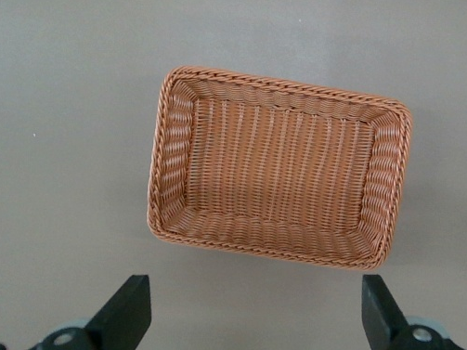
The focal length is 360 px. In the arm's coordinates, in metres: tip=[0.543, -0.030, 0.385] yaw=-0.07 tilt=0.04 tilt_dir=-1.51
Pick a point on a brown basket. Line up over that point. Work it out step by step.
Brown basket: pixel (273, 168)
Spot straight below the gripper: (271, 154)
Error right in the picture ~ 0.003 m
Error up in the picture ~ -0.023 m
Picture right, in the arm's axes = (cos(yaw), sin(yaw)) = (cos(-0.07), sin(-0.07)) = (0.998, -0.070)
Picture up, in the arm's axes = (-sin(yaw), cos(yaw)) = (0.070, 0.998)
Move = error right * picture right + error up * picture up = 0.003 * (0.998, -0.070) + (-0.023) * (0.070, 0.998) = (0.001, -0.023) m
Goal = tip + move = (0.543, -0.030) + (0.001, -0.023) = (0.544, -0.053) m
Length of the move = sqrt(0.001**2 + (-0.023)**2) = 0.023 m
Lined up already (within 0.02 m)? 0.023 >= 0.02, so no
